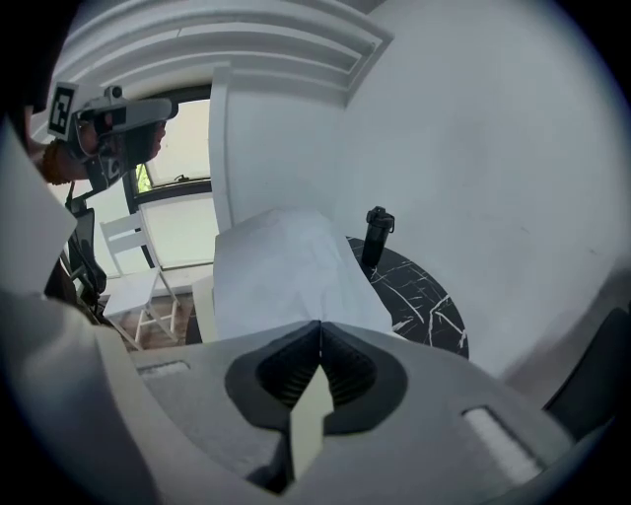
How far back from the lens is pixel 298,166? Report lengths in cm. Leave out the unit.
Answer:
110.0
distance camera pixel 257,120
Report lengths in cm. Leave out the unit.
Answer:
83.1
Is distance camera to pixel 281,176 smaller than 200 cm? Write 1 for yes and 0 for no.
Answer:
1
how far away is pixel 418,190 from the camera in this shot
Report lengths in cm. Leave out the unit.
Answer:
64.8
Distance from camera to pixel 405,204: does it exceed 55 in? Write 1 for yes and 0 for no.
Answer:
0
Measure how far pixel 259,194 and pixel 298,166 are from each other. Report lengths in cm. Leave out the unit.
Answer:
38.6
